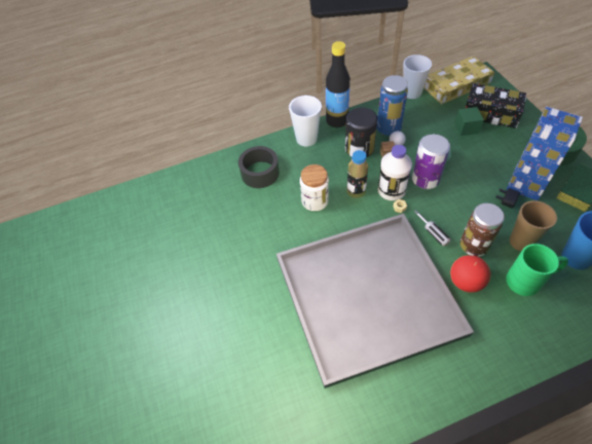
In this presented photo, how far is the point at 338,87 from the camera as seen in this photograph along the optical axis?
1.142 meters

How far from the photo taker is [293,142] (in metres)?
1.230

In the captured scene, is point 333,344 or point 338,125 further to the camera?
point 338,125

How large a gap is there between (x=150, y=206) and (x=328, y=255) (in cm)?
45.4

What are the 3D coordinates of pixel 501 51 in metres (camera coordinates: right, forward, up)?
(1.123, 2.580, 0.932)

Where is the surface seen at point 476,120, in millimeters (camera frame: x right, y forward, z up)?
(448, 1170, 252)

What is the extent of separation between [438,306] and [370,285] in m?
0.140

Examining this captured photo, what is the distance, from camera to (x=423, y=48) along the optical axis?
263.5 centimetres

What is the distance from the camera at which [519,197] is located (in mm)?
1089

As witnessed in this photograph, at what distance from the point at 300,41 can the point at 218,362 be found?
227.4 centimetres

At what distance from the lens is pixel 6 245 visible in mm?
1093

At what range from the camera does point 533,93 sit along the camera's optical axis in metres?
2.381

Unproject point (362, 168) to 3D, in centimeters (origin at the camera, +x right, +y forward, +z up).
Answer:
(14.6, 103.6, 11.9)

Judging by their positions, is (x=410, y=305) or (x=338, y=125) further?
(x=338, y=125)

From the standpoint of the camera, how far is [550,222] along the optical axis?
0.949m

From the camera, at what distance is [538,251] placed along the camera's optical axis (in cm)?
92.5

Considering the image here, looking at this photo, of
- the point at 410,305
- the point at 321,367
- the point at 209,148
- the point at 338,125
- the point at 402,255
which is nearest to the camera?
the point at 321,367

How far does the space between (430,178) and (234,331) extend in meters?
0.555

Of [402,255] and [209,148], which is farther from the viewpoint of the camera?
[209,148]

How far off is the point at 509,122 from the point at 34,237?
1.207 metres

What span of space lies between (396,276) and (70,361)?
2.235ft

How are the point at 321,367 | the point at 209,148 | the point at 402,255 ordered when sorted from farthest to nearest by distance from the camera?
1. the point at 209,148
2. the point at 402,255
3. the point at 321,367

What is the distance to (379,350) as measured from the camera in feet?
2.955
